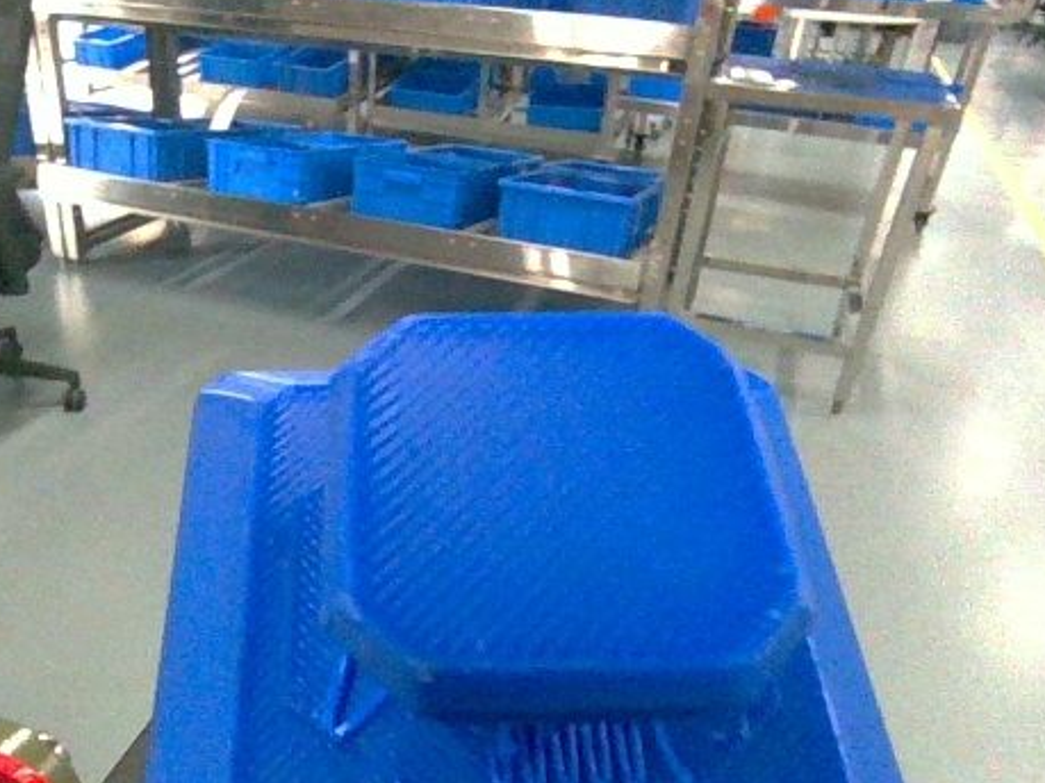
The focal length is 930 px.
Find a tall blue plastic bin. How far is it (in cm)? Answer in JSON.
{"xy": [517, 729], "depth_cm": 6.1}
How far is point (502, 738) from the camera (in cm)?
6.1
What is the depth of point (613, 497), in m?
0.066
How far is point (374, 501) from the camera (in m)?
0.066
